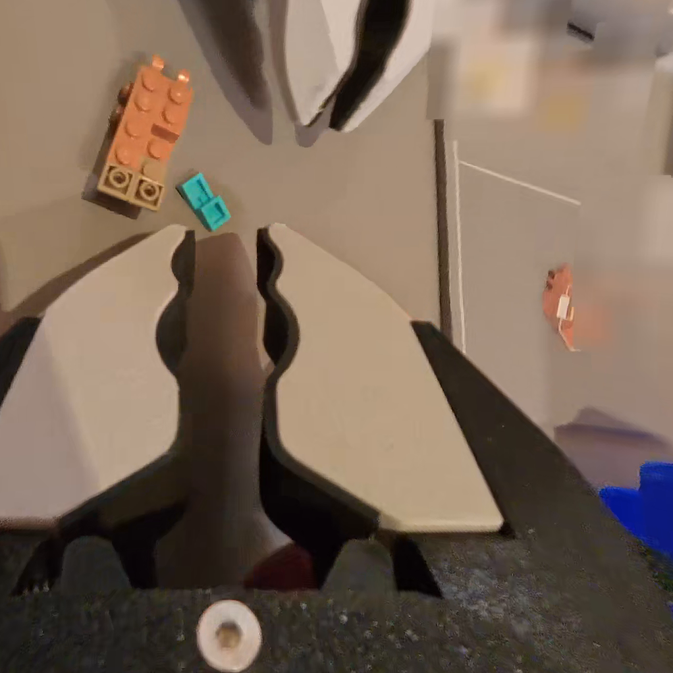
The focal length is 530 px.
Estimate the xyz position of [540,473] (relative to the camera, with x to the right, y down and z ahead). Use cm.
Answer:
(2.5, 1.7, 7.9)

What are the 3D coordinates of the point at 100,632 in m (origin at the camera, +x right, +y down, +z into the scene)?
(-0.023, 0.028, 0.050)

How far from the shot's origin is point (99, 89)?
0.445 feet

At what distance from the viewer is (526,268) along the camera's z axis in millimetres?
227

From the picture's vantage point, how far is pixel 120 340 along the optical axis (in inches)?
3.33

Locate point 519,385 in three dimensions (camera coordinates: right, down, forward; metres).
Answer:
(0.062, 0.016, 0.215)

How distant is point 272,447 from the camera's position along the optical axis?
7.4 centimetres

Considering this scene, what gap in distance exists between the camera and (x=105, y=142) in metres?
0.135

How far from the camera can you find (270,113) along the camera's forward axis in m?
0.169

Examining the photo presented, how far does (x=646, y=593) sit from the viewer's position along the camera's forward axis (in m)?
0.070

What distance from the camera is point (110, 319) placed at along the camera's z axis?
0.288 feet

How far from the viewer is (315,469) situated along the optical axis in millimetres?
73
